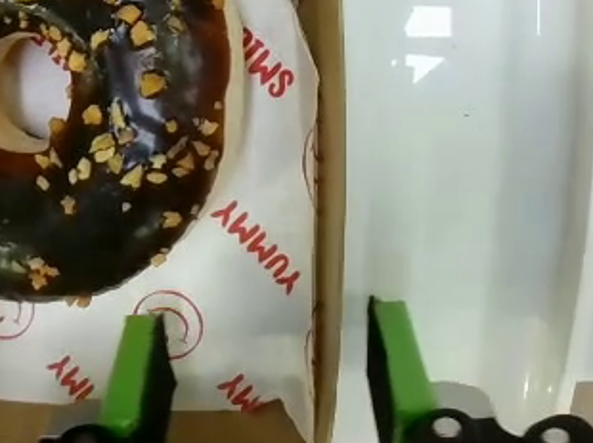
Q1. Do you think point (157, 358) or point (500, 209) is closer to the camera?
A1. point (157, 358)

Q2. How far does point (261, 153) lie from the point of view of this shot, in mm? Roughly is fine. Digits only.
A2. 153

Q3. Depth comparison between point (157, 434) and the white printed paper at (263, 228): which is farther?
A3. white printed paper at (263, 228)

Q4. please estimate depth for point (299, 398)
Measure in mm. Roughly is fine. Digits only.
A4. 165

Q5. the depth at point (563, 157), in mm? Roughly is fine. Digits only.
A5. 146

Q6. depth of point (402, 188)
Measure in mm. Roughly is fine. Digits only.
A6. 155

